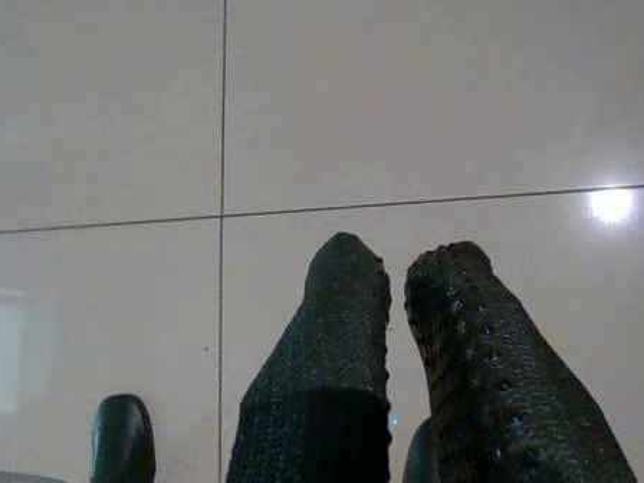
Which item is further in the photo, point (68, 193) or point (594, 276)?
point (68, 193)

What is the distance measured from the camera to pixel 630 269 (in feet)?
2.041

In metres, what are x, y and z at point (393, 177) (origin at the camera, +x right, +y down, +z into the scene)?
(0.086, -0.078, 0.695)

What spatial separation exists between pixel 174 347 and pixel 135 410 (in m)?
0.082

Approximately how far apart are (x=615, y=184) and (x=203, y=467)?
1.883 feet

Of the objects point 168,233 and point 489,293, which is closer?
point 489,293

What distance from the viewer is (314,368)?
6.5cm

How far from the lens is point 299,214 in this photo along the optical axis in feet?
2.329

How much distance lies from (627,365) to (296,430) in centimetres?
64.7

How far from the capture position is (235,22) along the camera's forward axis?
788mm

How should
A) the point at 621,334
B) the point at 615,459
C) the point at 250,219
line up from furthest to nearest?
1. the point at 250,219
2. the point at 621,334
3. the point at 615,459

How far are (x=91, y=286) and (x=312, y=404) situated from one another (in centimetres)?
74.6

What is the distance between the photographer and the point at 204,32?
79.5 cm

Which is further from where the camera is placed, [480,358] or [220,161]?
[220,161]

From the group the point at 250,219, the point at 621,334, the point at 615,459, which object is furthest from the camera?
the point at 250,219

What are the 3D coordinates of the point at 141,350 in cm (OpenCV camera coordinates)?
(-21.7, 13.0, 71.8)

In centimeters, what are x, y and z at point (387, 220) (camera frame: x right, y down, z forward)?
(7.8, -2.5, 68.7)

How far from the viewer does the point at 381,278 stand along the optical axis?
0.286ft

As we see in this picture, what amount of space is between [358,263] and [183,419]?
2.167ft

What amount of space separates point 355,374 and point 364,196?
0.640m

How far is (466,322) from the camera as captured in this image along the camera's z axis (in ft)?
0.240

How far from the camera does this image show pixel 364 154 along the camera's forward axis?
709 mm

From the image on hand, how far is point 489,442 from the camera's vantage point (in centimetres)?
6.2
